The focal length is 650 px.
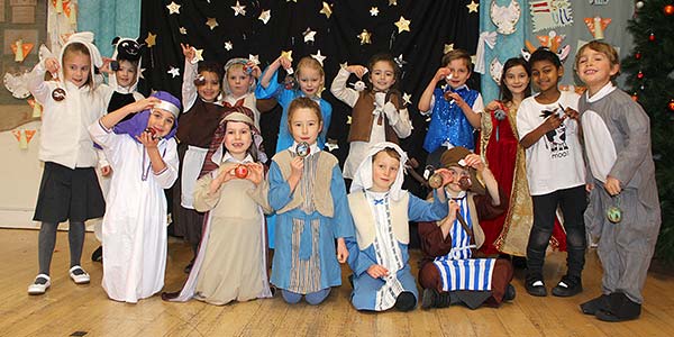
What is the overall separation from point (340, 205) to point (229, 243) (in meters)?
0.65

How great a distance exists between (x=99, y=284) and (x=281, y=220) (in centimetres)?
122

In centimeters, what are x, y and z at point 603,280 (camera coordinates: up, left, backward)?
(-61, -145, -354)

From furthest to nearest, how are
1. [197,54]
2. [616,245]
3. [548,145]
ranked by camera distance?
[197,54]
[548,145]
[616,245]

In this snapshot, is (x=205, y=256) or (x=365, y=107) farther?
(x=365, y=107)

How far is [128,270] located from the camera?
11.7 ft

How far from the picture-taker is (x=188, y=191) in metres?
4.37

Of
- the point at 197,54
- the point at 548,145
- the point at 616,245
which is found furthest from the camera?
the point at 197,54

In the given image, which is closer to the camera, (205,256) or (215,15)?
(205,256)

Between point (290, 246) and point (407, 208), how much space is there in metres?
0.70

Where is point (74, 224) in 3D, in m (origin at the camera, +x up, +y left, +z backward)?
(-0.34, 1.62, -4.01)

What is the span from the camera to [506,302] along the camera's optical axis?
12.1ft

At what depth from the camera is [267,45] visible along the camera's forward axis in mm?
5320

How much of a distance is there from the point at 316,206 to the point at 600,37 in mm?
3103

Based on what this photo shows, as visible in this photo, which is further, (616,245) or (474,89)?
(474,89)

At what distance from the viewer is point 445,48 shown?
5.20 meters

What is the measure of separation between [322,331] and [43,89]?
2.25 m

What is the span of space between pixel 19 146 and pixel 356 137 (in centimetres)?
323

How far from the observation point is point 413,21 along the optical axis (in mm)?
5195

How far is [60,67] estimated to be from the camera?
394 cm

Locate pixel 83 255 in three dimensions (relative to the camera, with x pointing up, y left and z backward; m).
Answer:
(-0.64, 1.85, -4.75)

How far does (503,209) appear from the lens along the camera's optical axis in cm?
384

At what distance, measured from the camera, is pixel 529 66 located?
4.26 m
